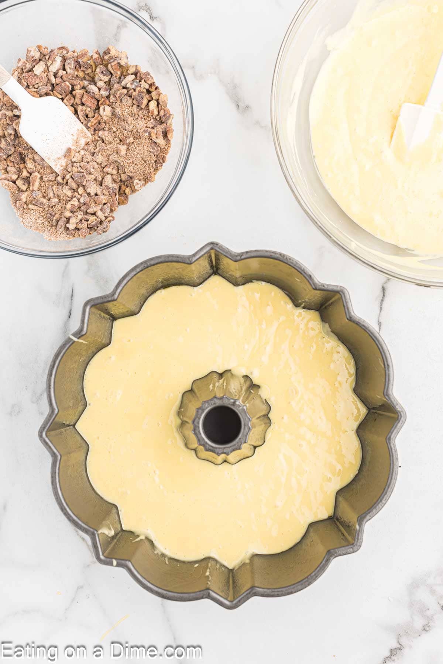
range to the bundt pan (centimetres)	52
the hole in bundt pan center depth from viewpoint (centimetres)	54
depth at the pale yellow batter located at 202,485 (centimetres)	53
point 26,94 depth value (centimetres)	52
